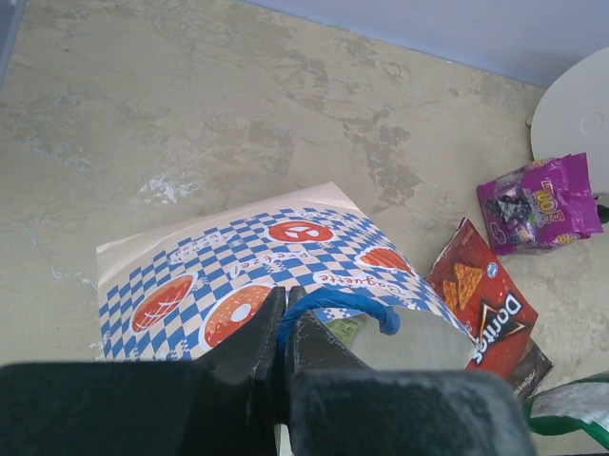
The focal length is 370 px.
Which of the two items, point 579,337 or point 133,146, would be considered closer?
point 133,146

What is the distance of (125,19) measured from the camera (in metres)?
0.544

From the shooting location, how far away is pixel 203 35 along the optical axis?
22.65 inches

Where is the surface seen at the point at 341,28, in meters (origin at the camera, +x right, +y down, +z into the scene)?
(0.057, -0.365, 0.659)

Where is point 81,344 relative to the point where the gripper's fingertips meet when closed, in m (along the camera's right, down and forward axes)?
(-0.263, 0.110, 0.288)

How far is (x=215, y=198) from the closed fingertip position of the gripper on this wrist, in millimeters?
400

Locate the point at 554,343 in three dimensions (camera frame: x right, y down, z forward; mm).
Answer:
(427, 196, 637)

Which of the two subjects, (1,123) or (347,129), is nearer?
(1,123)

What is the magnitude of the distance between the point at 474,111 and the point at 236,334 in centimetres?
74.6

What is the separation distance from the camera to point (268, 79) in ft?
1.940

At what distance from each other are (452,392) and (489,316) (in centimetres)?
60.2

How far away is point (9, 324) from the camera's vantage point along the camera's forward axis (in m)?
0.419

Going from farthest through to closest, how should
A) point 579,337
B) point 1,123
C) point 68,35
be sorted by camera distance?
point 579,337 → point 68,35 → point 1,123

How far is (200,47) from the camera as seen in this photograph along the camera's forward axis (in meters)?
0.569

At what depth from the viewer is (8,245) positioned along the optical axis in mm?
436

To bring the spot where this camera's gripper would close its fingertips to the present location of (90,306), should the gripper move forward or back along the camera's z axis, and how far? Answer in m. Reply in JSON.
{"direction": "forward", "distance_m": 0.299}

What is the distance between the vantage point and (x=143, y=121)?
0.517 metres

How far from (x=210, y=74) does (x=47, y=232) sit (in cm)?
31.7

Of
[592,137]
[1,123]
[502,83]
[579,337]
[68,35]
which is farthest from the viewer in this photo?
[502,83]

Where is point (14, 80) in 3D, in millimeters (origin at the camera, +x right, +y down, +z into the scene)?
(-386, -198, 479)

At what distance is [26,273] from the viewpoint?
0.435 metres

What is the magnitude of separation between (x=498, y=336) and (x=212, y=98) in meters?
0.567

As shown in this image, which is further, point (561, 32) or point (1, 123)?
point (561, 32)

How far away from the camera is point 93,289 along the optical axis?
1.485 feet

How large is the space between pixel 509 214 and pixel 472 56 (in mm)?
344

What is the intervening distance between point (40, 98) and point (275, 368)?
0.577 m

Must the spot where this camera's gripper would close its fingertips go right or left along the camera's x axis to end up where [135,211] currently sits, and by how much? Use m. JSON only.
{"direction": "left", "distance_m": 0.221}
